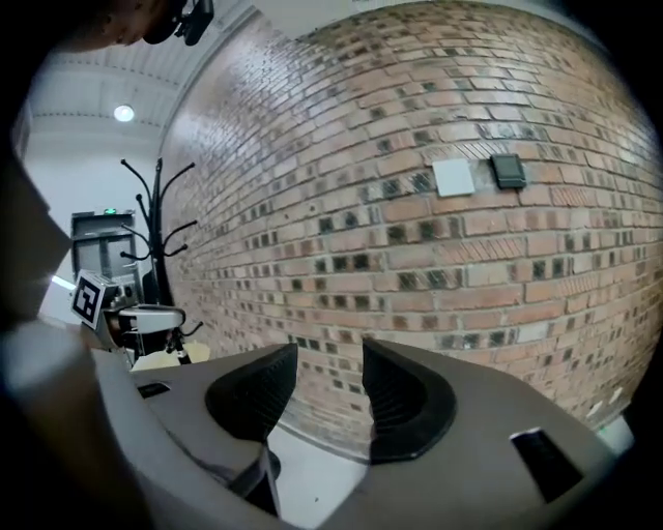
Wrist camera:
(1) how far away is the surface at (468,211) from the camera in this shot
Solution: It's 304 millimetres away.
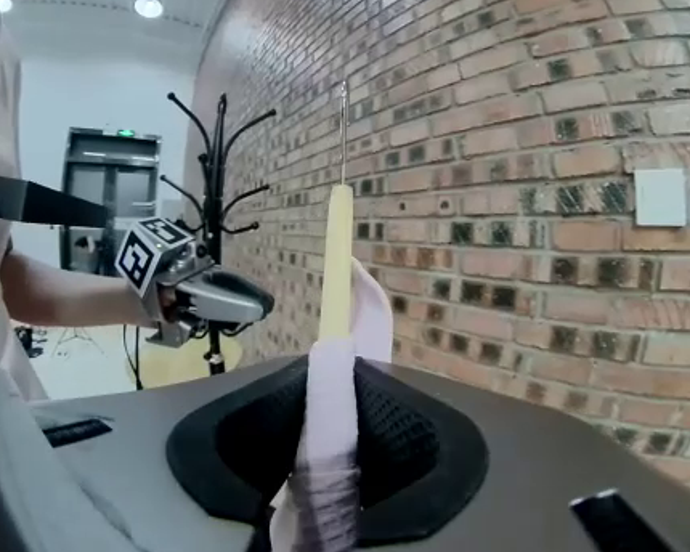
(2) how far away is the surface at (280,308) from the camera in this shot
Solution: It's 1145 millimetres away.
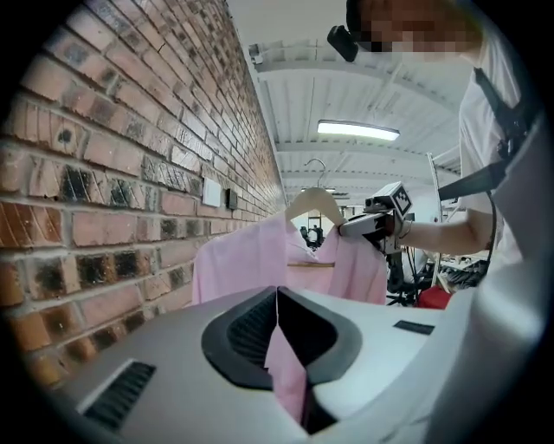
(3) how far away is the surface at (269,170) from the camera in this shot
Solution: It's 1696 millimetres away.
